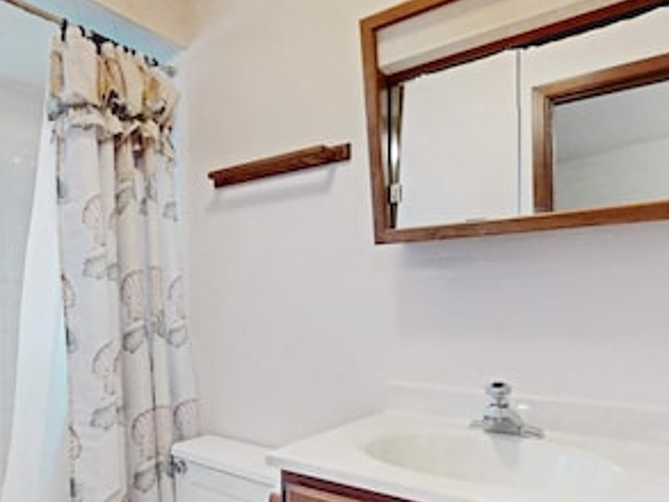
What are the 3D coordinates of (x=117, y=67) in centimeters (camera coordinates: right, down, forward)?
(-72, -60, 178)

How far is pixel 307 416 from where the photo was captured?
64.9 inches

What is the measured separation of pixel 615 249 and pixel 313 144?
32.5 inches

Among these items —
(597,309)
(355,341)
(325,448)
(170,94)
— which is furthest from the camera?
(170,94)

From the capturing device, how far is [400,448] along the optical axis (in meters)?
1.26

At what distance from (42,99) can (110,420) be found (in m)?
1.60

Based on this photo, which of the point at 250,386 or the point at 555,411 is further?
the point at 250,386

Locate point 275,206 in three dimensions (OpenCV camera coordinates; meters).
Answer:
(-0.21, -0.13, 1.78)

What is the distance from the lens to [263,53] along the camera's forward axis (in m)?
1.86

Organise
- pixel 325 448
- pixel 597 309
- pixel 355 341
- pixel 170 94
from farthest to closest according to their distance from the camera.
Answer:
1. pixel 170 94
2. pixel 355 341
3. pixel 597 309
4. pixel 325 448

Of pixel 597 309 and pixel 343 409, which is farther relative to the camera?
pixel 343 409

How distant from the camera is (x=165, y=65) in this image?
2.08 meters

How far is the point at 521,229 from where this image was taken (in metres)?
1.33

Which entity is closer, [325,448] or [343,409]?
[325,448]

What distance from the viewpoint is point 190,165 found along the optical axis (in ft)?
6.60

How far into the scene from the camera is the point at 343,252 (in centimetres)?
163

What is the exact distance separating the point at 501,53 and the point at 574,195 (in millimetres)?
374

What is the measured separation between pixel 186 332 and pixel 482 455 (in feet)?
3.56

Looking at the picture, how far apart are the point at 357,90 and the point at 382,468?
1.06 metres

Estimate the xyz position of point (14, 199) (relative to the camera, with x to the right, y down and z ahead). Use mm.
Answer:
(-1423, -231, 2277)

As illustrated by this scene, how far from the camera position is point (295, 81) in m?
1.78

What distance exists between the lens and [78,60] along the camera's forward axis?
5.52ft

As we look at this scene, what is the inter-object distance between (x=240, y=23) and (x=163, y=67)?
1.15ft
